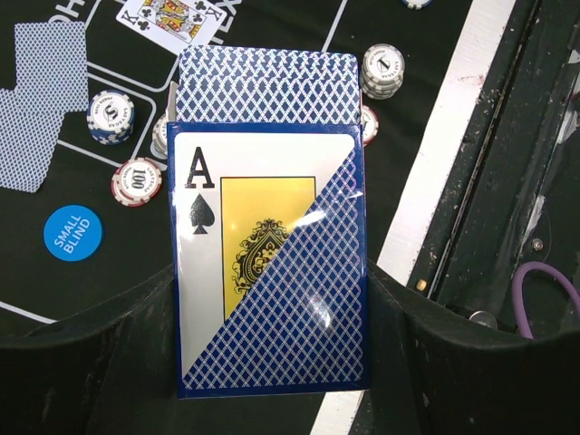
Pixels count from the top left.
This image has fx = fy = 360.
1. teleop here, will the blue button at pixel 73,232 fit between the pads at 2.1 centimeters open? Return a boolean.
false
2. Which lies at a shorter distance from the camera: the blue button at pixel 73,232 or the blue card box at pixel 273,273?
the blue card box
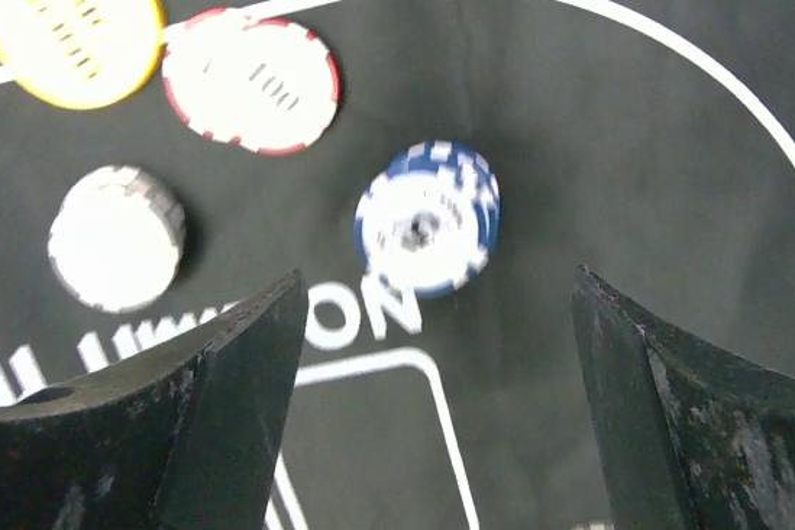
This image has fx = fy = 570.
3. teleop here, will the red-edged chip at pixel 252,81 fit between the pads at 6 centimeters open? Return a boolean.
true
